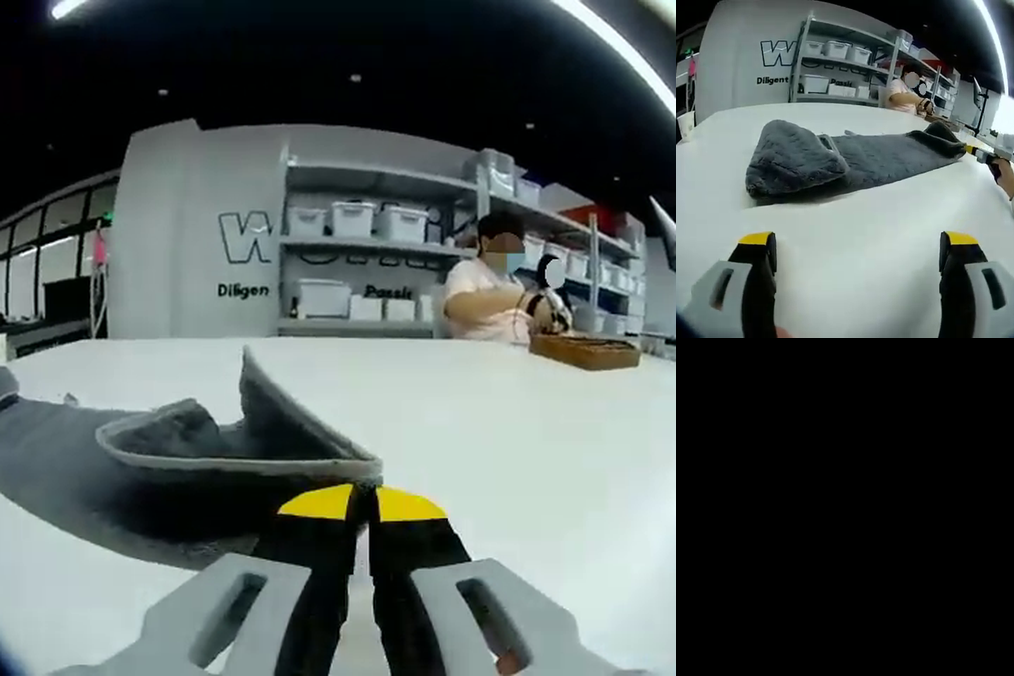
Query: how far away is the spot at x=917, y=119 from the white table at x=861, y=239
(in inches)
Result: 44.5 in
Query: Distance of the spot at x=845, y=229 from the lens (inches)?
Result: 5.7 in
Query: Which of the spot at x=855, y=76 and the spot at x=822, y=54 is at the front, depth-wise?
Result: The spot at x=822, y=54
Query: does the white table at x=861, y=239 exceed 8 in in distance from the camera
Result: Nope
Query: how far apart the spot at x=810, y=160 and the spot at x=822, y=54
(in inches)
Result: 89.2 in
